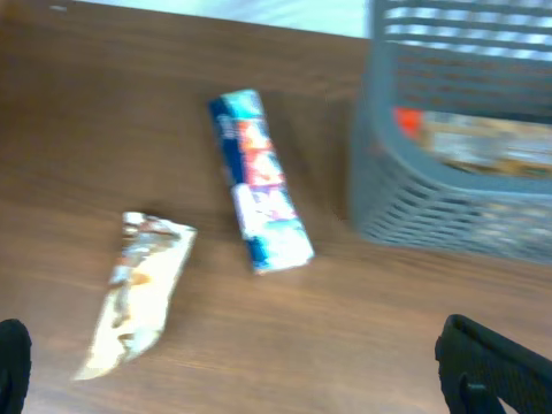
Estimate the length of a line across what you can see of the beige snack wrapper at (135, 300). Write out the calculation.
True size ≈ 18.3 cm
Endpoints: (116, 366), (161, 219)
Size in the image = √((161 − 116)² + (366 − 219)²) = 154 px
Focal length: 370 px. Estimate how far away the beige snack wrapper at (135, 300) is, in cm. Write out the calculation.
Distance = focal length × true size / size in the image = 370 × 18.3 / 154 = 44.0 cm
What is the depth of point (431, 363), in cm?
46.8
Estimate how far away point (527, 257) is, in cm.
47.5
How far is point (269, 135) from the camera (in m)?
0.598
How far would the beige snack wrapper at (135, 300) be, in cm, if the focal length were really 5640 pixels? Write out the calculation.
Distance = focal length × true size / size in the image = 5640 × 18.3 / 154 = 670.2 cm
